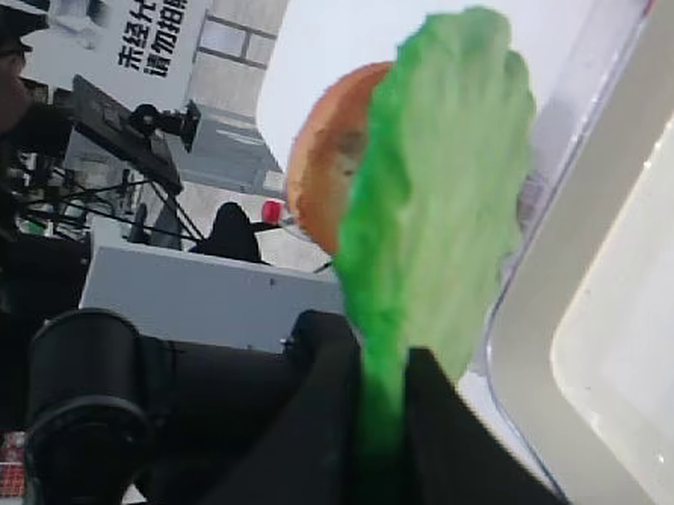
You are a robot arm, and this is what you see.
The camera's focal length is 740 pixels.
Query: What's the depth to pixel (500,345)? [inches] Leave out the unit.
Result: 11.0
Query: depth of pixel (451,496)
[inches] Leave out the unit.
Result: 2.9
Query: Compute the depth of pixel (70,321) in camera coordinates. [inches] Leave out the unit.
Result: 17.0
